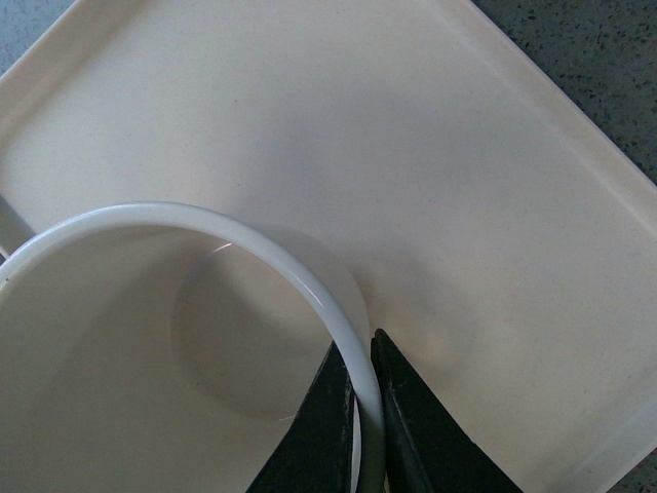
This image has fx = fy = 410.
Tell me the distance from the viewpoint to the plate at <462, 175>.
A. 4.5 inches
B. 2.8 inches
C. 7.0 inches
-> C.
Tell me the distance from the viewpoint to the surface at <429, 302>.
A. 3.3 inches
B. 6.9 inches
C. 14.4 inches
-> B.
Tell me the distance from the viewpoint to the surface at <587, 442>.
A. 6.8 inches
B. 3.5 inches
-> A.
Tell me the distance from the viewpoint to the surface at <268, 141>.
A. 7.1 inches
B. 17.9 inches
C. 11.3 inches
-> A.
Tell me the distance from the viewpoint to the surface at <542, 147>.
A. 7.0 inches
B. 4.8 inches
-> A.
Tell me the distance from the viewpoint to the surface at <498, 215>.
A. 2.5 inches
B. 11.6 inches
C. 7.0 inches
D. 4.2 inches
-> C.
